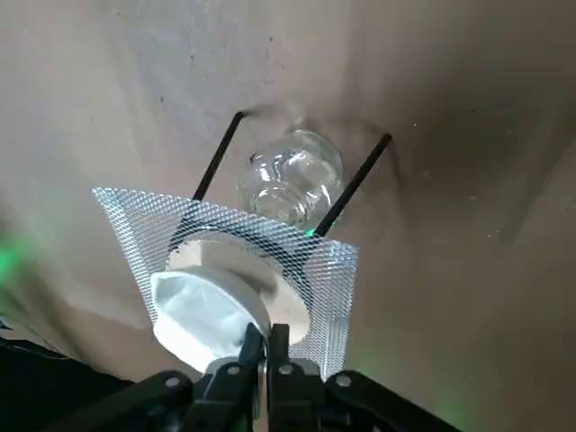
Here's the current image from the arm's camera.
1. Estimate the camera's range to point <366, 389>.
9.7 centimeters
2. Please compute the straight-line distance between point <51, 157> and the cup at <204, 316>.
32.5 centimeters
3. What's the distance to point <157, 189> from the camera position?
34.6 centimeters
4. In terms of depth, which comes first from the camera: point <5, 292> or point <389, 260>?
Point <389, 260>
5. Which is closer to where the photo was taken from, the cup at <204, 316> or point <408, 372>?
The cup at <204, 316>
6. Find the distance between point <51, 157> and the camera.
37.3 centimeters
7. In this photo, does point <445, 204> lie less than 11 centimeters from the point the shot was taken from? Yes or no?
No
